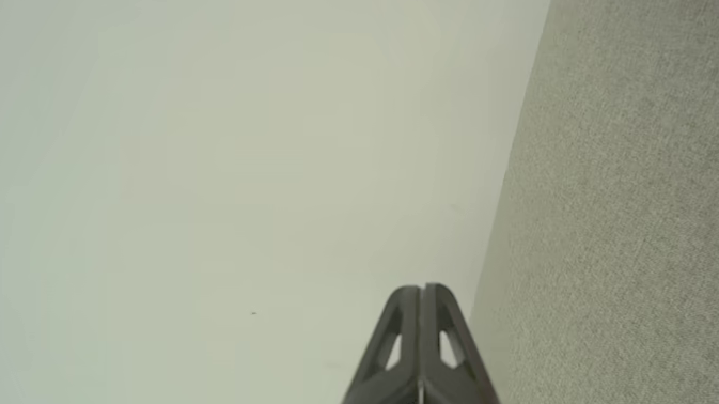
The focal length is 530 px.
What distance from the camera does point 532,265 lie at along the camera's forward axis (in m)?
0.355

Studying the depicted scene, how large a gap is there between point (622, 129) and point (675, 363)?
0.431 feet

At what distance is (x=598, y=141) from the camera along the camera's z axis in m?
0.292

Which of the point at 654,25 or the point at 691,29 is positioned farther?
the point at 654,25

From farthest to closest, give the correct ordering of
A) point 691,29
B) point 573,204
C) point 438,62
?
1. point 438,62
2. point 573,204
3. point 691,29

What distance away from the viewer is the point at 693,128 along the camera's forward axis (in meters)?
0.206

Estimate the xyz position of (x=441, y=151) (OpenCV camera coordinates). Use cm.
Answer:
(9.8, -6.1, 63.2)

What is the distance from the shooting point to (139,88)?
633mm

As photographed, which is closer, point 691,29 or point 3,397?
point 691,29

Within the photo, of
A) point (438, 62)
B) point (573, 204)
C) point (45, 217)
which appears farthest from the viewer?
point (45, 217)

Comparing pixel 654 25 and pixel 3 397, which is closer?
pixel 654 25

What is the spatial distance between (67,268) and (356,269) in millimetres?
355

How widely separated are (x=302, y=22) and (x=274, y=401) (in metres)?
0.494

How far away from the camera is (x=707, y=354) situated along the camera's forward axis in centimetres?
17.1

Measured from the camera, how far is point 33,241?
68.6 cm

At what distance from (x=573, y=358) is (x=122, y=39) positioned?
567 millimetres

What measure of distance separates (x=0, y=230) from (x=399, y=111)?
0.499m

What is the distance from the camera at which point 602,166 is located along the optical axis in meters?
0.280

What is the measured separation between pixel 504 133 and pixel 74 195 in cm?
51.2

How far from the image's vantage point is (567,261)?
0.299 metres

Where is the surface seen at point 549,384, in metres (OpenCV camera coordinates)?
(0.113, 0.108, 0.289)

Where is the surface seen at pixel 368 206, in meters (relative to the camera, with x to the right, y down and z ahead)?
(0.011, 0.006, 0.656)

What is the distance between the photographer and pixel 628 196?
24.5 centimetres
